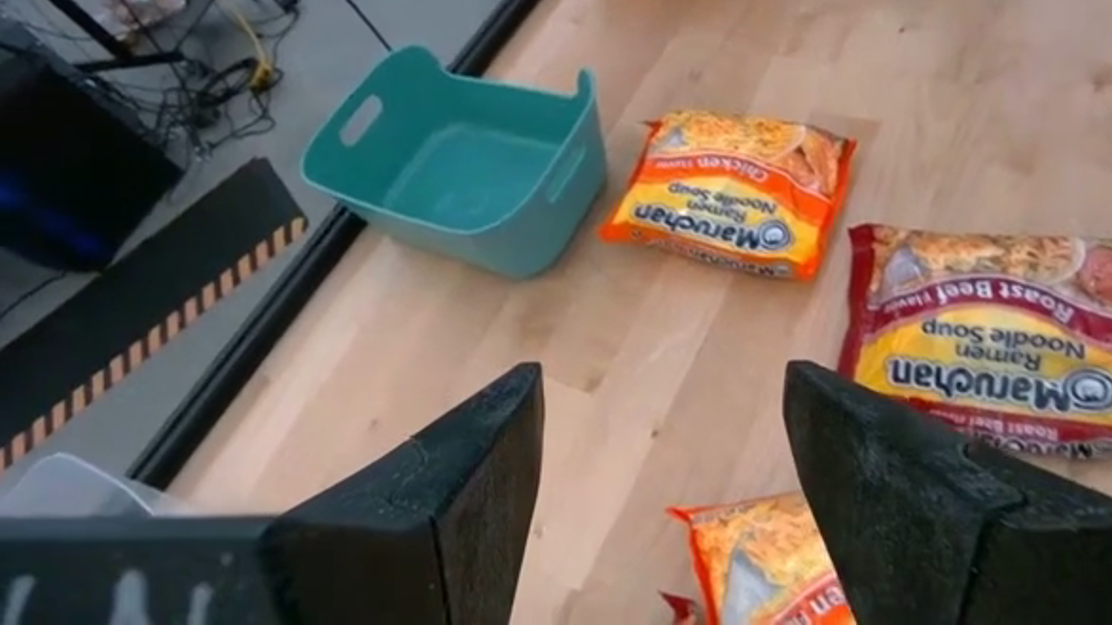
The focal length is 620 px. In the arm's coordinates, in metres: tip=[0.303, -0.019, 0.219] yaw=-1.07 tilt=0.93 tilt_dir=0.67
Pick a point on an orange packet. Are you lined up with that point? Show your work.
Orange packet: at (758, 559)
Where the gripper would land if lowered vertically: (735, 565)
Offset right in the picture ≈ 0.011 m
Offset up in the picture ≈ 0.002 m
Picture right, in the arm's axes = (cos(yaw), sin(yaw)) = (cos(-1.07), sin(-1.07)) = (0.480, -0.877)
Picture up, in the arm's axes = (-sin(yaw), cos(yaw)) = (0.877, 0.480)
Move = offset right × picture right + offset up × picture up = 0.011 × (0.480, -0.877) + 0.002 × (0.877, 0.480) = (0.007, -0.009) m
Goal = tip + move = (0.303, -0.019) + (0.007, -0.009) = (0.310, -0.028) m
Distance to move = √(0.007² + (-0.009)²) = 0.011 m
Lined up (within 0.02 m)? 0.011 < 0.02, so yes
